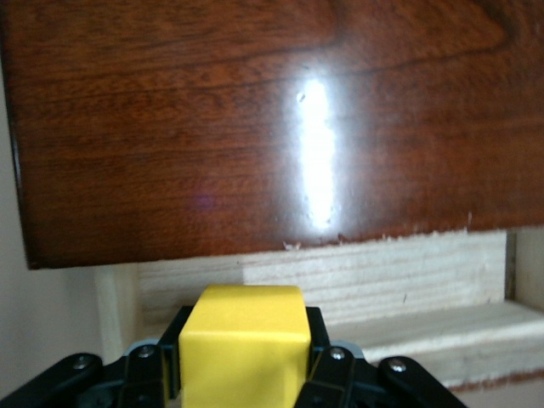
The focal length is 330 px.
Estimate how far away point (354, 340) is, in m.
0.245
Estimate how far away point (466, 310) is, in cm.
27.6
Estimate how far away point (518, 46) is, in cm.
17.0
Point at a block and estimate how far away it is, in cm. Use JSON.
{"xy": [244, 336], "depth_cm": 12.3}
